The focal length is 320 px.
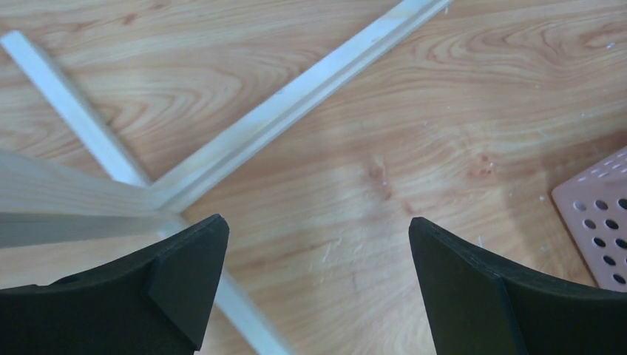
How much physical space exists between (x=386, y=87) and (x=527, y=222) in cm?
15.5

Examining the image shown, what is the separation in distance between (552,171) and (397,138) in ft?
0.453

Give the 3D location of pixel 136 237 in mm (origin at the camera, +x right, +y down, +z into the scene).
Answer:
(-117, 36, 202)

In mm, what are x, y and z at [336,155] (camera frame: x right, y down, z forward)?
(12, -18, 233)

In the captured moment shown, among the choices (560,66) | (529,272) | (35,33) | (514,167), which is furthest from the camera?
(560,66)

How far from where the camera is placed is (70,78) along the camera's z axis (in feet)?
0.686

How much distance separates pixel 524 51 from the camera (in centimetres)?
27.5

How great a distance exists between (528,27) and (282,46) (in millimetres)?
220

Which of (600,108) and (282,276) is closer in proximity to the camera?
(282,276)

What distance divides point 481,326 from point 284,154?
0.168 metres

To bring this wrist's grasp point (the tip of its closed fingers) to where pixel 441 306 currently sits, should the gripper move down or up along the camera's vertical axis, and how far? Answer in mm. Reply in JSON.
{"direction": "down", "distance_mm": 25}

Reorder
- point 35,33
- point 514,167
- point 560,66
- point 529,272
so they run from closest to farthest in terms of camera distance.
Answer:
point 529,272
point 35,33
point 514,167
point 560,66

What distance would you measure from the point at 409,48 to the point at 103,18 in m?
0.226

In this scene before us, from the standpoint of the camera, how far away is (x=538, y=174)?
0.851 ft

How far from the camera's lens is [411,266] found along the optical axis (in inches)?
9.06

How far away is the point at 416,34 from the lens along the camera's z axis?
0.850ft

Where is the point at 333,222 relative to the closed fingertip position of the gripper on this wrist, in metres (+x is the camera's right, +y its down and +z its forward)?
(0.010, 0.011, 0.076)

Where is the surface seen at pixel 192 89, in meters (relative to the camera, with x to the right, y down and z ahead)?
(-0.088, -0.064, 0.222)

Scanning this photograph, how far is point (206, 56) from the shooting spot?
227 mm

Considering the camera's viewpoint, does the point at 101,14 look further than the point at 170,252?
Yes

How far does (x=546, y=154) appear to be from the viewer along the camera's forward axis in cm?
26.4

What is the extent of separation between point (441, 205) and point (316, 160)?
0.329ft

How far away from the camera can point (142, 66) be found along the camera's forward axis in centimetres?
21.8

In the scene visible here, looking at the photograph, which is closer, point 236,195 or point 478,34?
point 236,195

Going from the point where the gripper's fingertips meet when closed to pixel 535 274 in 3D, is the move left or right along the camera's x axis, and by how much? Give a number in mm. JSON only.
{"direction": "right", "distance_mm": 58}

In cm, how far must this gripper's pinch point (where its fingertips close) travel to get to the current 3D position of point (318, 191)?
7.8

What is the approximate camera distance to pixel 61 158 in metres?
0.202
